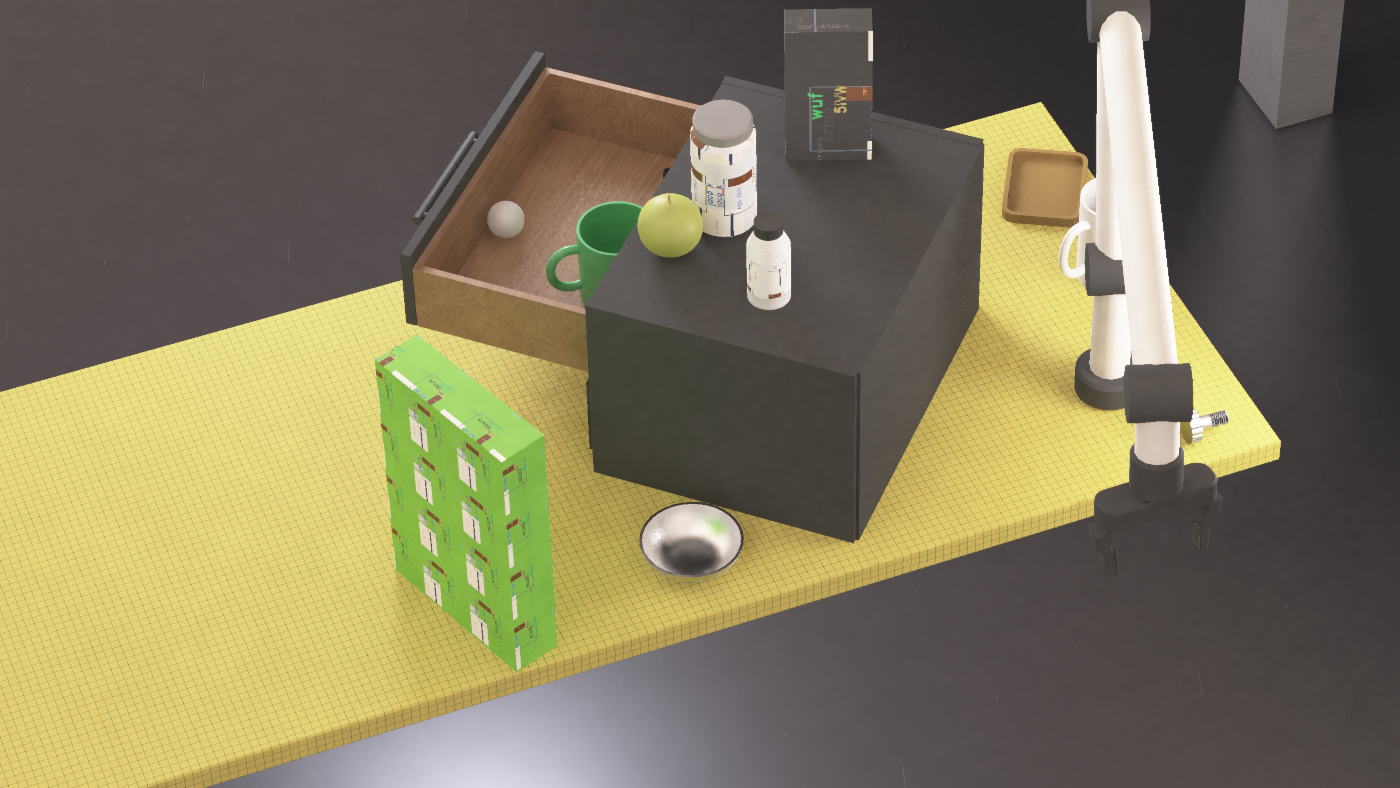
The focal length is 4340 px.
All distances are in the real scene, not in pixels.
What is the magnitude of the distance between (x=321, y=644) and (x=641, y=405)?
1.340 ft

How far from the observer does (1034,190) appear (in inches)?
190.71

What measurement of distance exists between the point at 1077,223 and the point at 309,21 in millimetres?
1886

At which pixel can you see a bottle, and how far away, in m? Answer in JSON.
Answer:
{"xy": [768, 262], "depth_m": 4.324}

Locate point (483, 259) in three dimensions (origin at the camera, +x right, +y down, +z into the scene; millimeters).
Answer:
(-229, -143, 4595)

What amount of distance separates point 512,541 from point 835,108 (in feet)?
1.985

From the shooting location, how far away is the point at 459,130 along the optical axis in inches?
238.82

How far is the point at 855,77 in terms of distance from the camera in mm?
4452

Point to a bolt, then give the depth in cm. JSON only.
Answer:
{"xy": [1202, 424], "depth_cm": 454.4}

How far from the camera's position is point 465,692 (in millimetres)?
4333

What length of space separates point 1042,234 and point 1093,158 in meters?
1.222

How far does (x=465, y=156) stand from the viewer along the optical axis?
456.8cm

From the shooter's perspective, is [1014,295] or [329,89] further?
[329,89]

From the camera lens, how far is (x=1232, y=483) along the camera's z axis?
5.542m

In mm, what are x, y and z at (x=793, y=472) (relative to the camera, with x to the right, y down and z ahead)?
(95, 80, 4426)

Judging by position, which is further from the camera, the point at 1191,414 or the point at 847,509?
the point at 847,509

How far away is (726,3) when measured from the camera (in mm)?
6256

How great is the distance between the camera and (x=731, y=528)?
4452 millimetres
